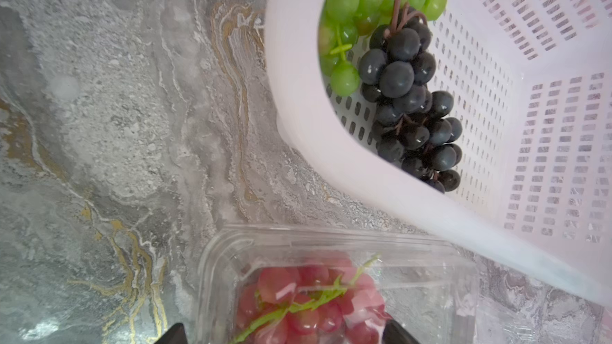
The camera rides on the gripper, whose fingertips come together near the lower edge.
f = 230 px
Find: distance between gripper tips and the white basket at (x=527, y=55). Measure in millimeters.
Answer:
362 mm
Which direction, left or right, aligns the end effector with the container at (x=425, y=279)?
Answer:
right
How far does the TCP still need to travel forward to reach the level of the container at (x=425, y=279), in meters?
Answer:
0.114 m
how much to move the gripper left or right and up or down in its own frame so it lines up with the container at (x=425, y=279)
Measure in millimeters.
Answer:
right 141 mm and down 85 mm
